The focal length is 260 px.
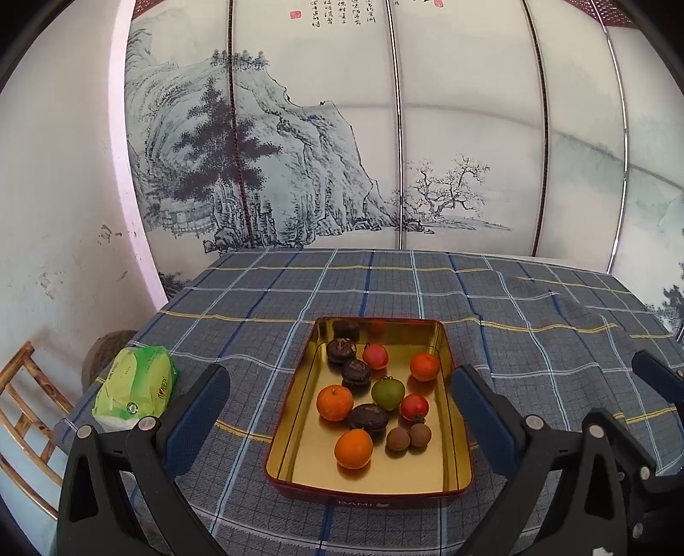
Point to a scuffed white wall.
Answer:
[56, 193]

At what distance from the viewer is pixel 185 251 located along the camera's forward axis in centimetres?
88.2

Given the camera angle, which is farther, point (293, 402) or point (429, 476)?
point (293, 402)

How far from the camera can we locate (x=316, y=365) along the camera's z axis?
0.347m

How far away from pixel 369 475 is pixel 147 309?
3.840ft

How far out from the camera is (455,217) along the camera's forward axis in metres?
0.757

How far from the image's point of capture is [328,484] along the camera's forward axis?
0.205 meters

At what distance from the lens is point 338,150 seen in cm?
69.8

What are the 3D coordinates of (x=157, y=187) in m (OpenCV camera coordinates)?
(-0.671, -0.376, 0.746)

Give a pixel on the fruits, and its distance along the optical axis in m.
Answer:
(389,394), 0.270 m

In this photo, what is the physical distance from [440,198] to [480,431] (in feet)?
2.579

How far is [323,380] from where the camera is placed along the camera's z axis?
1.079 feet

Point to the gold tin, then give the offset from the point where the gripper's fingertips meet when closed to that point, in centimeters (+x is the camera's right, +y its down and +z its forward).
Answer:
[295, 428], offset (-4.8, 11.4, 12.3)

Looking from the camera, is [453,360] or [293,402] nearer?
[293,402]

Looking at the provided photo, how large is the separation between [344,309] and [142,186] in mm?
919

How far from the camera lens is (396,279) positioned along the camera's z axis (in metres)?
0.562

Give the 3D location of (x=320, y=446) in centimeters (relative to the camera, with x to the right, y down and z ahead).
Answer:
(-2.1, 16.6, 24.4)

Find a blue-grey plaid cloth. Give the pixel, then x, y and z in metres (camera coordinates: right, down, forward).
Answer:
(385, 291), at (0.090, 0.003, 0.520)

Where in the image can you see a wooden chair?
[26, 406]

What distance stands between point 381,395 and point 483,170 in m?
0.738

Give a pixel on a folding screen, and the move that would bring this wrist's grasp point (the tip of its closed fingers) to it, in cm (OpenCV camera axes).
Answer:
(321, 150), offset (-5.6, -44.7, 56.9)

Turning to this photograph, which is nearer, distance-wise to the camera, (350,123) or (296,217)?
(350,123)

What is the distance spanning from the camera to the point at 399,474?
0.686 ft
